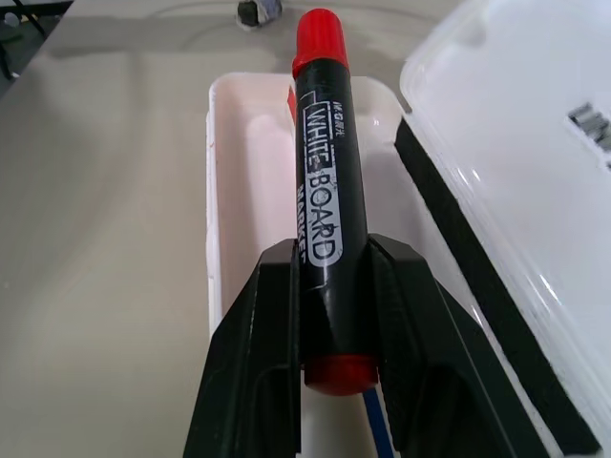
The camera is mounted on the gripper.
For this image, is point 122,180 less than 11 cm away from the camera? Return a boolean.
false

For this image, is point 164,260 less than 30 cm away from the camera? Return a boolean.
true

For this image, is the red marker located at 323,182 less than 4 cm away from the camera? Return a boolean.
false

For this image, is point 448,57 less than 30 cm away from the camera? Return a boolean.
true

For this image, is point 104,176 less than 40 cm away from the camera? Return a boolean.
true

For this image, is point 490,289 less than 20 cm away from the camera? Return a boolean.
true

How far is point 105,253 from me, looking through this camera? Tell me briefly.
Roughly 15.5 cm from the viewpoint.

